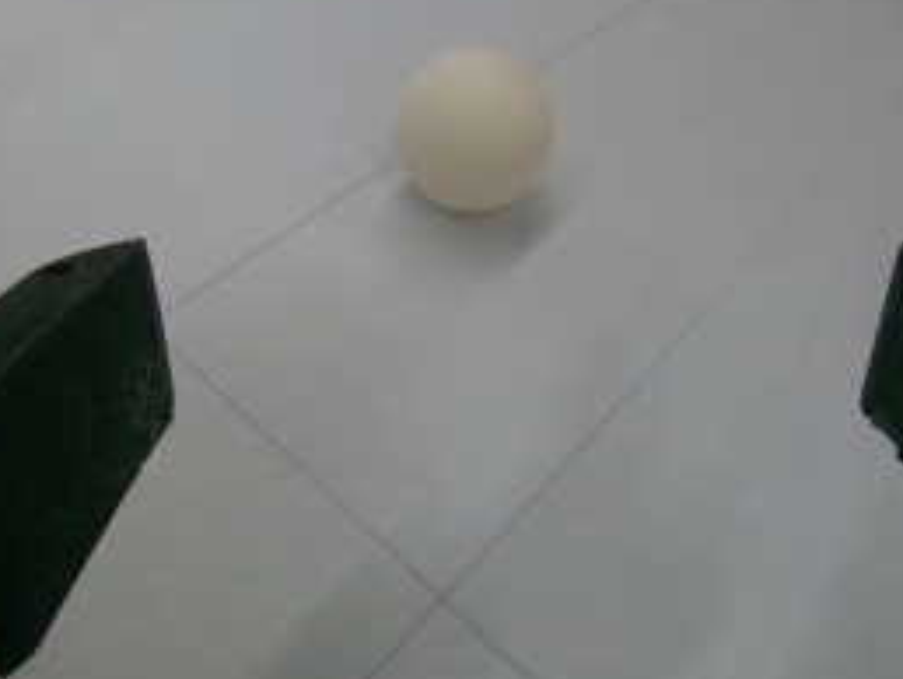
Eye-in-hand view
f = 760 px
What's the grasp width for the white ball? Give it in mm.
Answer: 36
